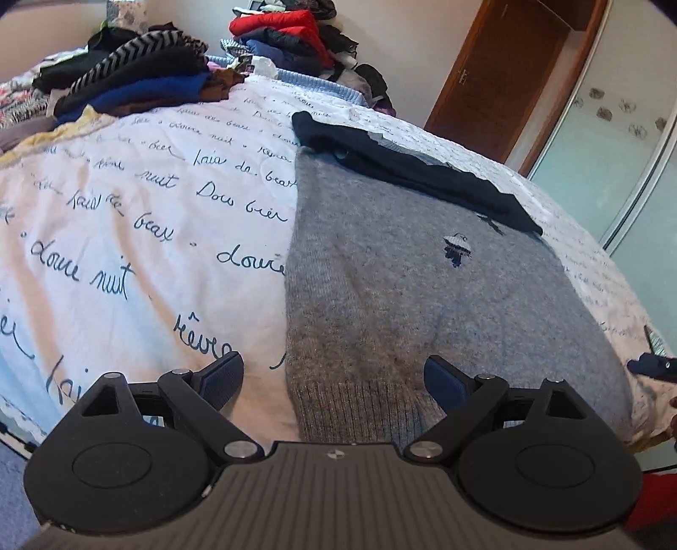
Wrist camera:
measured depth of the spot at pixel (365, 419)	14.5 cm
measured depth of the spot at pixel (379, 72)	215.6 cm
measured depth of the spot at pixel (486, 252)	33.6 cm
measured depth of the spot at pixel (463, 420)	7.1 cm
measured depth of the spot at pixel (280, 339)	16.4 cm
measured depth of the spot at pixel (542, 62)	189.3 cm
